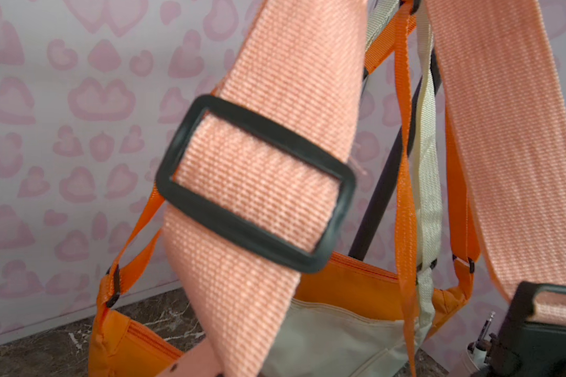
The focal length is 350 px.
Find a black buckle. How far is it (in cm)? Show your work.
Position in the image: (209, 214)
Opposite edges: (230, 241), (285, 127)
Apparent span = √((285 - 230)² + (241 - 127)²) = 127 px
True span ≈ 2.6 cm
Depth = focal length × true span / apparent span = 350 × 2.6 / 127 = 7.2 cm
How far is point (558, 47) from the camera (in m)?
0.582
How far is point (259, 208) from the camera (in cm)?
7.6
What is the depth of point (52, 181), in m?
0.548
